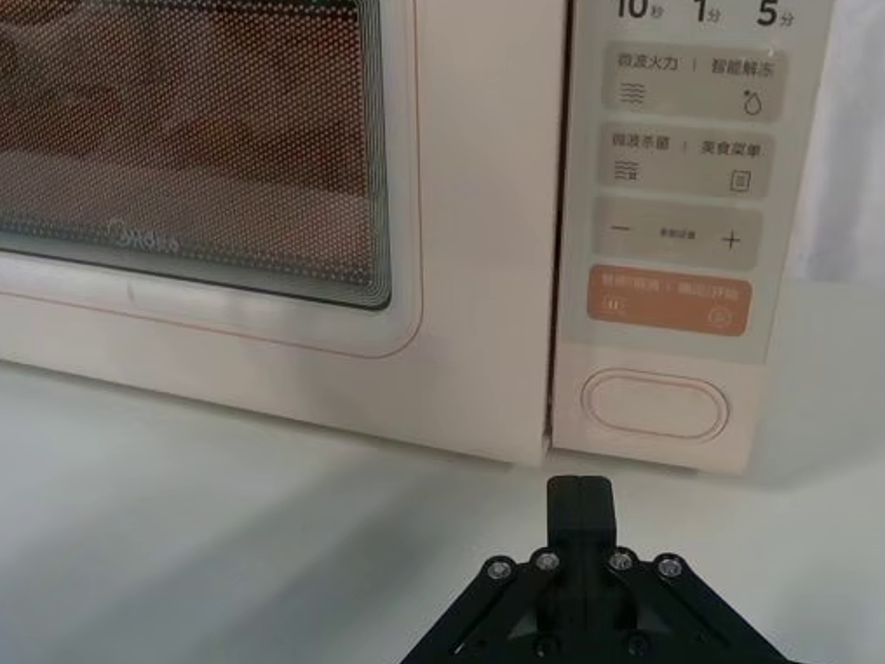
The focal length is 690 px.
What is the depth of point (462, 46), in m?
0.232
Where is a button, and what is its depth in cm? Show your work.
Location: (652, 230)
Endpoints: (597, 225), (758, 242)
Apparent size = √((758 − 597)² + (242 − 225)²) = 162 px
Real size ≈ 5.6 cm
Distance = focal length × real size ÷ apparent size = 690 × 5.6 ÷ 162 = 23.9 cm
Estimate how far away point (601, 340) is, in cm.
26.1
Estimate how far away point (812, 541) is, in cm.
26.5
